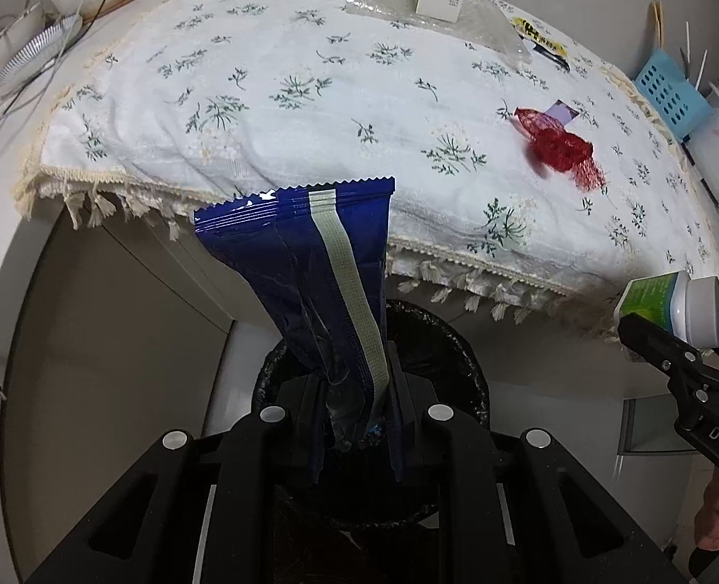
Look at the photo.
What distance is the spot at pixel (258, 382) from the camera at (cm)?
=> 32.6
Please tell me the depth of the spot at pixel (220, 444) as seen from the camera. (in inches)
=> 2.9
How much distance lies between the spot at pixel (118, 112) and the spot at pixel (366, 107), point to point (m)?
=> 0.189
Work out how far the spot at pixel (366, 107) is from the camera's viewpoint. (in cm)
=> 18.9
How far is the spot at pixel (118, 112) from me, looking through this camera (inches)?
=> 6.3
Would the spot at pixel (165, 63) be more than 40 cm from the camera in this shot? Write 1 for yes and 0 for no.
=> 0
